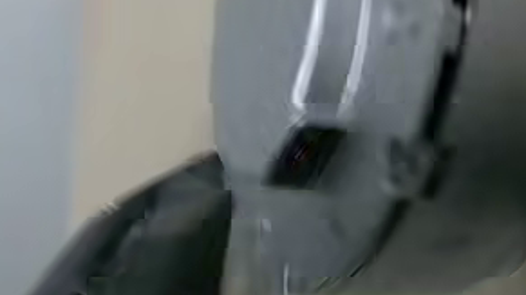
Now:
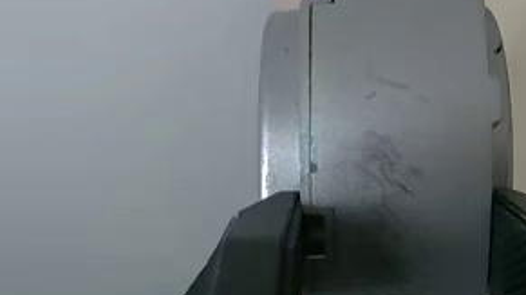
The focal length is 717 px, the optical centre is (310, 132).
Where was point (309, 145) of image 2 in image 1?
moved
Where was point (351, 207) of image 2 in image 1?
moved
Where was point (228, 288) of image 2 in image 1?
on the gripper
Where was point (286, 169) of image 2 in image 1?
moved
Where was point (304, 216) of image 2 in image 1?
on the gripper
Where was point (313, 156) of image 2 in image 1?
moved
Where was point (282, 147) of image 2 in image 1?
moved
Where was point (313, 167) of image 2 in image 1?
moved
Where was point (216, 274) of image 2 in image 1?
on the gripper
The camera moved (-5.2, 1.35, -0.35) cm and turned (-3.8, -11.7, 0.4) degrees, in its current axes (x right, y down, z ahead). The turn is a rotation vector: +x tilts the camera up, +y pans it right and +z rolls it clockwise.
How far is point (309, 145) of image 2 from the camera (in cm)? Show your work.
In image 1: it moved, so can't triangulate
Depth ≈ 9.1 cm
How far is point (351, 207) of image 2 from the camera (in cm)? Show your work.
In image 1: it moved, so can't triangulate
Depth ≈ 9.1 cm
